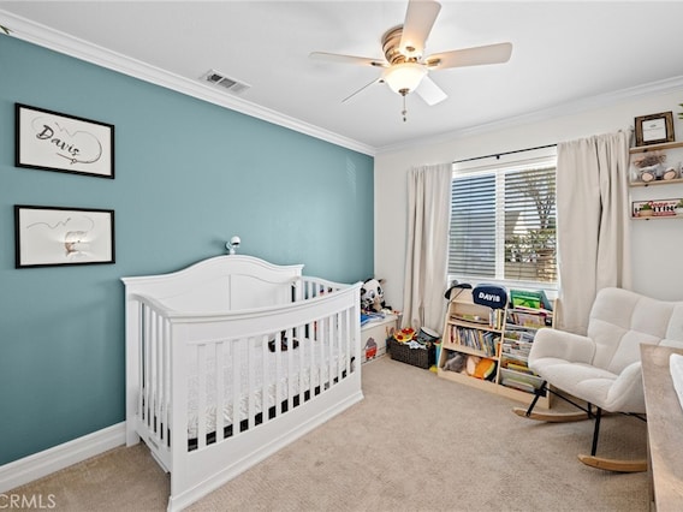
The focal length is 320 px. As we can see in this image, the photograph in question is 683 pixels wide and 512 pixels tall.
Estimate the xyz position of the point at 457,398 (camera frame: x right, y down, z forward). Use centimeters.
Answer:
(97, 119, 266)

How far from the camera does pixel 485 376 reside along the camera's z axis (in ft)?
9.28

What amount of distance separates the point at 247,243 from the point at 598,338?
2.82 m

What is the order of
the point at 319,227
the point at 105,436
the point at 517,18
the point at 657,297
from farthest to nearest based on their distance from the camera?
the point at 319,227 → the point at 657,297 → the point at 105,436 → the point at 517,18

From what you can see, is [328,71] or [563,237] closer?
[328,71]

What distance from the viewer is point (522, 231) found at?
3.06m

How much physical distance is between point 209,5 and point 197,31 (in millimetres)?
251

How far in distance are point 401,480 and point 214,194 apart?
2.32m

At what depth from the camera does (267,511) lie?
155 centimetres

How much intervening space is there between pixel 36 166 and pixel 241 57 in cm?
131

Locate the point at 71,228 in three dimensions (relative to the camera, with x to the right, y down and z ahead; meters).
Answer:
(-1.58, -0.16, 1.91)

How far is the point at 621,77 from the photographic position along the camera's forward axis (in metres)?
2.25

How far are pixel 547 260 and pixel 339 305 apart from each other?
1.98m

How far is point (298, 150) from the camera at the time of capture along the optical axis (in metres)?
3.20

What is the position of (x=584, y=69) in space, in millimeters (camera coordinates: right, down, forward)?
(1649, -1265, 2148)

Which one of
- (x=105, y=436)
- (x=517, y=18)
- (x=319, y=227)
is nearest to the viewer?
(x=517, y=18)

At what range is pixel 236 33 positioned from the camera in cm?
181

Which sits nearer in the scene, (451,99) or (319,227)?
(451,99)

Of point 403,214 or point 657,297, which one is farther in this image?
point 403,214

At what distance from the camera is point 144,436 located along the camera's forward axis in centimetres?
199

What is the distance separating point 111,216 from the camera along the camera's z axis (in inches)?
80.4

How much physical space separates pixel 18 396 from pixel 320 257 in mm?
2394

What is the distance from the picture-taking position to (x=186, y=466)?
1.61 meters
